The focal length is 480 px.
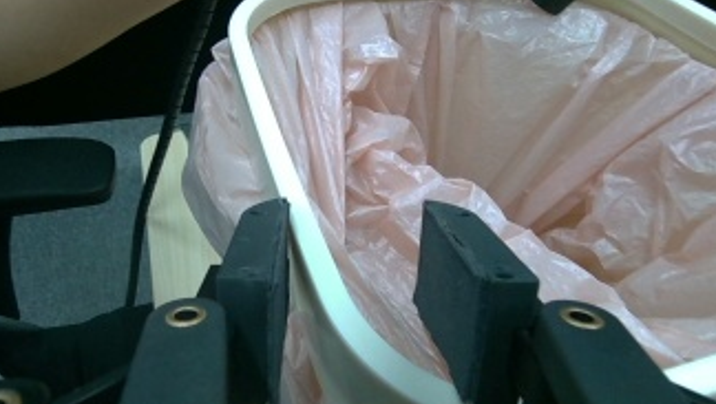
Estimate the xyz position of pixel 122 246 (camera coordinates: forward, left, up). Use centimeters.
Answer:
(119.0, 61.0, -11.5)

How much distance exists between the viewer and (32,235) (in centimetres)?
117.8

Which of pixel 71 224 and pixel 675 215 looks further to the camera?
pixel 71 224

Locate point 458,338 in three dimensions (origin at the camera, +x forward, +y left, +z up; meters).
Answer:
(0.082, -0.017, -0.023)

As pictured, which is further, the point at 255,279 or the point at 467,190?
the point at 467,190

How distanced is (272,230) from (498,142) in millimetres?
163

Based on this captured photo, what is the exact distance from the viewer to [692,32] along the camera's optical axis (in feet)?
0.63

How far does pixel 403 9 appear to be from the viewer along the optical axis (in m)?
0.21

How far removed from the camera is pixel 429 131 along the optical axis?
229mm

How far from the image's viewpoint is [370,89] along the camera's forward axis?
19.1 centimetres

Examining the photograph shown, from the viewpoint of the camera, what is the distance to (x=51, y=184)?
41.8 cm

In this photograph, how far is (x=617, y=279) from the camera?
0.20 meters

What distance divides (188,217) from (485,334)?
1.536 feet

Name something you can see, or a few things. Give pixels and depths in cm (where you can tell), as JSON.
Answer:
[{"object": "bag", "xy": [562, 122], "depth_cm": 21.5}, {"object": "ring", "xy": [277, 151]}]

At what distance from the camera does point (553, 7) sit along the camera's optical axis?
20.2 centimetres

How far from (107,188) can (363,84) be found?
34.8 cm

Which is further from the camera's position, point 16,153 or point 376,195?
point 16,153

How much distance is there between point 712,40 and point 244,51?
0.561 feet
